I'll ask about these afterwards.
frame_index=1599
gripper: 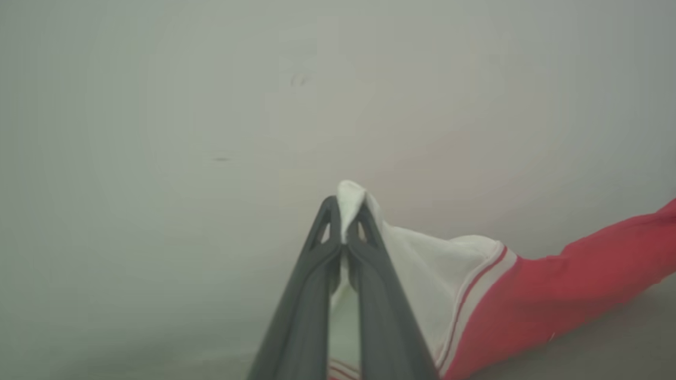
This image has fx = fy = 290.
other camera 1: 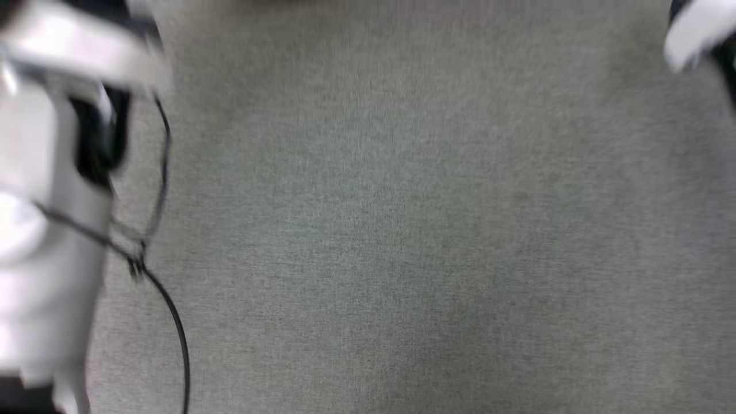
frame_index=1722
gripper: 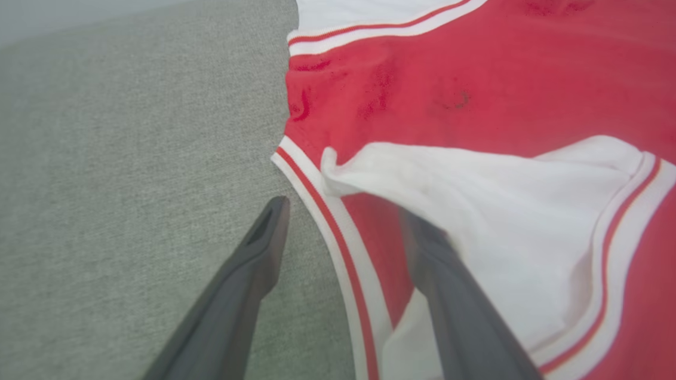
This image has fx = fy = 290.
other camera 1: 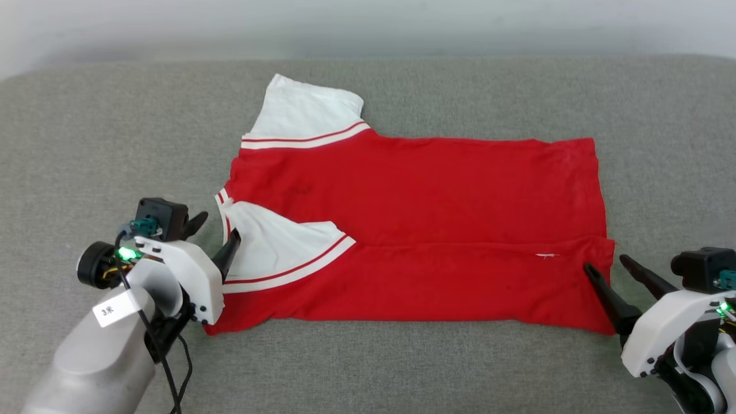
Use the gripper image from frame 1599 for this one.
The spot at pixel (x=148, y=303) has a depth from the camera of 44.8 centimeters.
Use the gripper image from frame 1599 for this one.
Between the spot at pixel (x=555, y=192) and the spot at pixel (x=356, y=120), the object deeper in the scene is the spot at pixel (x=555, y=192).
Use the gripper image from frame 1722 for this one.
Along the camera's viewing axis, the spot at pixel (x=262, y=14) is 22.0 centimeters out.
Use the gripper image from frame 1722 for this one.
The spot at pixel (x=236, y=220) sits 13.5 centimeters from the camera.
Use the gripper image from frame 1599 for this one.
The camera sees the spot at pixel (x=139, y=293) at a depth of 44.1 centimeters.
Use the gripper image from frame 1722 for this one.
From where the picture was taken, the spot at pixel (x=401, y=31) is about 17.9 centimeters away.
